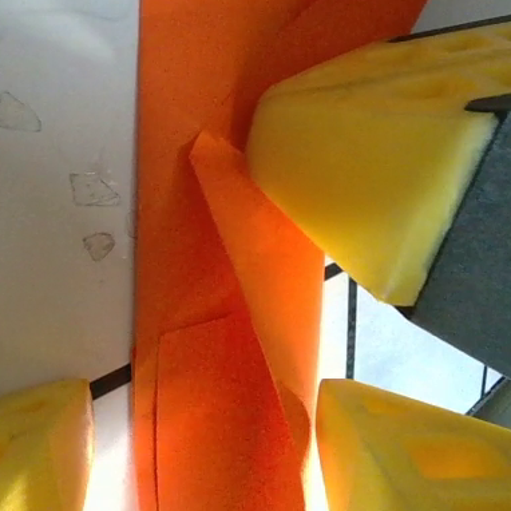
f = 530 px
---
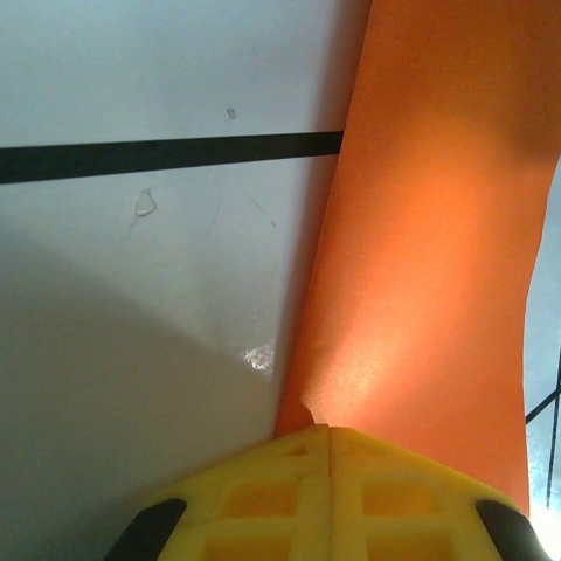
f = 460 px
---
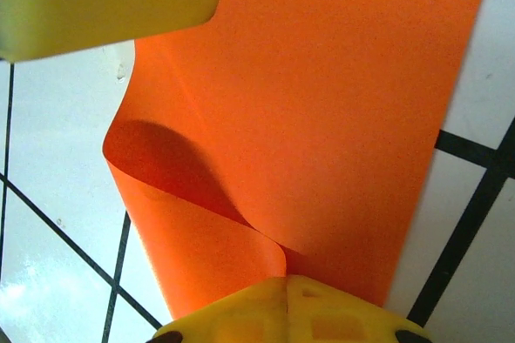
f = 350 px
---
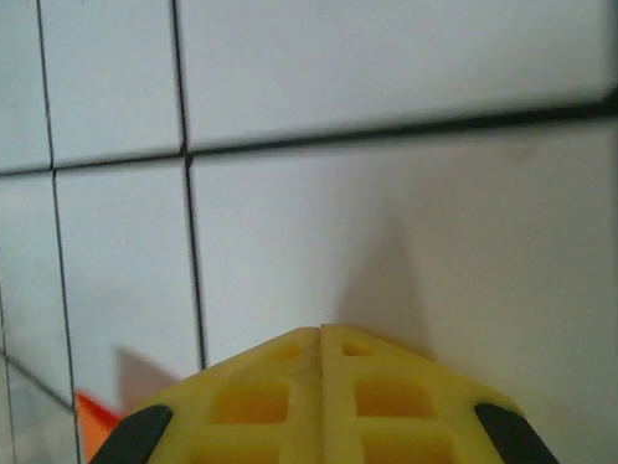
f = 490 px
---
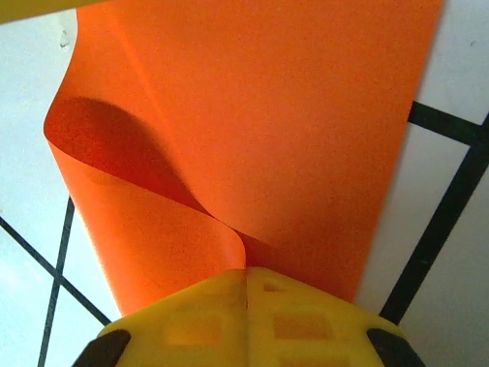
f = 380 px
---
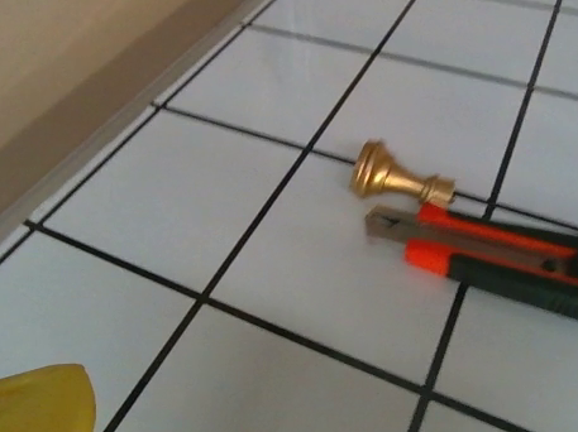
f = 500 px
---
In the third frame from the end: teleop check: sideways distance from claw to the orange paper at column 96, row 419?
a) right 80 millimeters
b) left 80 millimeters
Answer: b)
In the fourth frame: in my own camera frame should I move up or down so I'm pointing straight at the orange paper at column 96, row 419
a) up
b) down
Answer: b)
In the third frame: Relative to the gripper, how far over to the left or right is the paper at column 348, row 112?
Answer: Right 14 millimeters.
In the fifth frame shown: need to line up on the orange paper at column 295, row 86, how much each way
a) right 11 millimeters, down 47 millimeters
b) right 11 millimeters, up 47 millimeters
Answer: b)
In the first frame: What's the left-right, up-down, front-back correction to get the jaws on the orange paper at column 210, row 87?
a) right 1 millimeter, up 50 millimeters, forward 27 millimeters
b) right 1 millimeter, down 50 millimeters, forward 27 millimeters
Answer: a)
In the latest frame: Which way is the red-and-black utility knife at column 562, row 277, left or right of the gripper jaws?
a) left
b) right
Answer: b)
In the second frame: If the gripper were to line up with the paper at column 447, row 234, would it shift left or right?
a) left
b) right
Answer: b)
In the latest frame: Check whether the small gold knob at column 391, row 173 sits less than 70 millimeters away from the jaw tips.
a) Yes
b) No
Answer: b)
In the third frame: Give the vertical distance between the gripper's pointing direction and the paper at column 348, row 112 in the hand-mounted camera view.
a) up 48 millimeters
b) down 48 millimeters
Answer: a)
